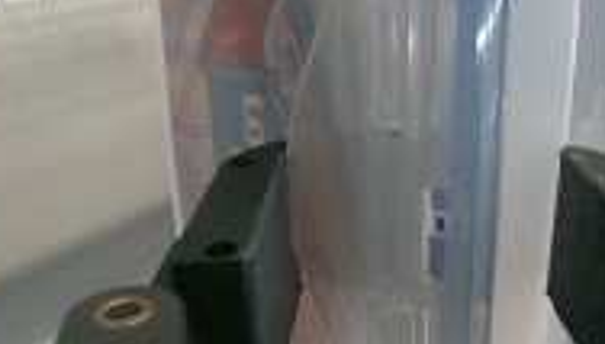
**Question:** How far away does the spot at pixel (558, 233) sit from the point where this was shot in millimetres? Answer in a sentence.
**Answer:** That's 109mm.

**Question:** How much distance separates the camera from the spot at pixel (78, 149) in millimetres? Tell me briefly.
**Answer:** About 372mm from the camera.

**Question:** Would you say the spot at pixel (574, 117) is behind the spot at pixel (323, 40), depth-wise, from the camera's view?
**Answer:** Yes

**Question:** So how far away from us is the spot at pixel (474, 53) in this picture in millimetres? Answer in a sentence.
**Answer:** I'd estimate 95mm.

**Question:** Say how far the spot at pixel (474, 53) is from the spot at pixel (323, 40). I need it in millimetres. Tell me briefly.
**Answer:** 24mm

